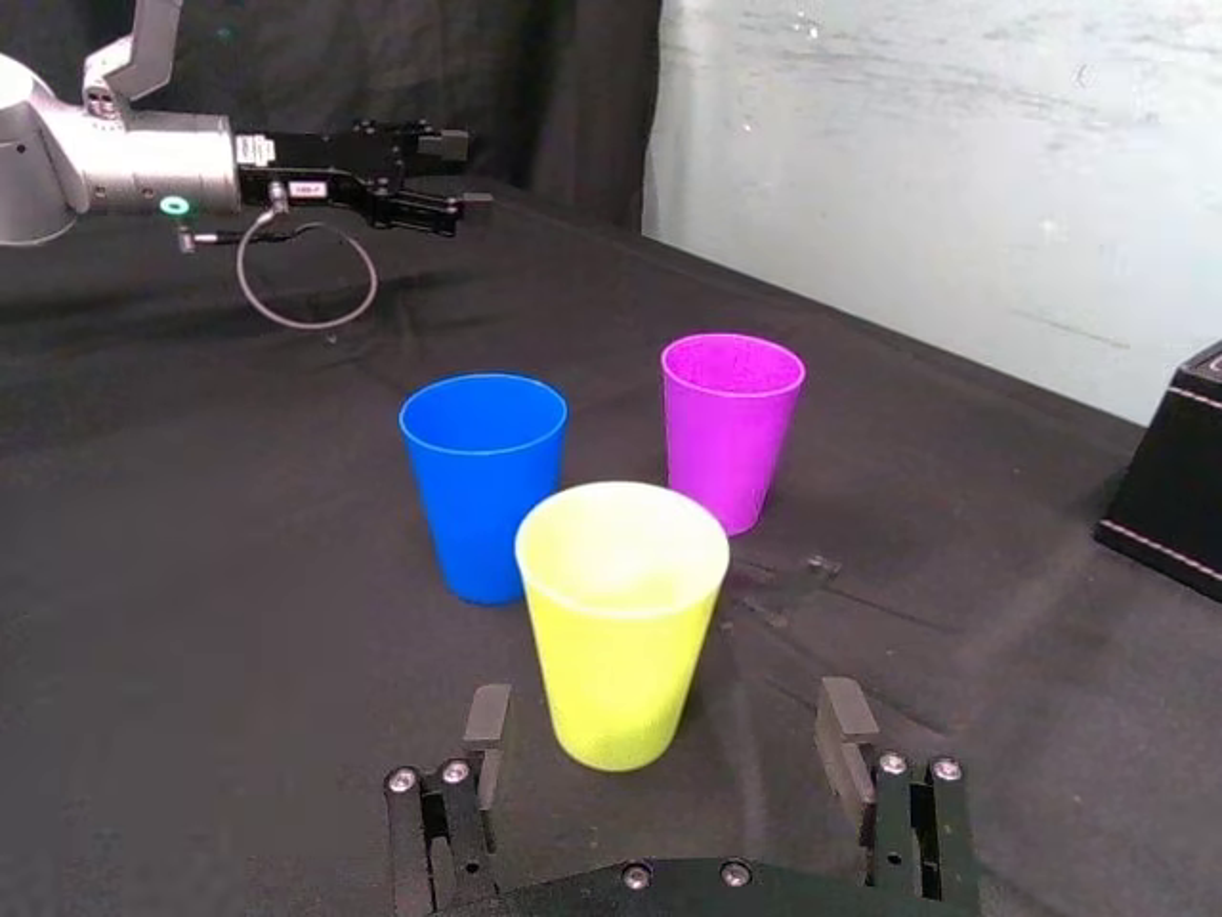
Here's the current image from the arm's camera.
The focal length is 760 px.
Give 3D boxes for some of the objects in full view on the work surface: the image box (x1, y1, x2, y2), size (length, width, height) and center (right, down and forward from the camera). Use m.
- yellow cup: [516, 481, 729, 772], [0.062, 0.061, 0.085], [0.002, 0.060, 0.245] m

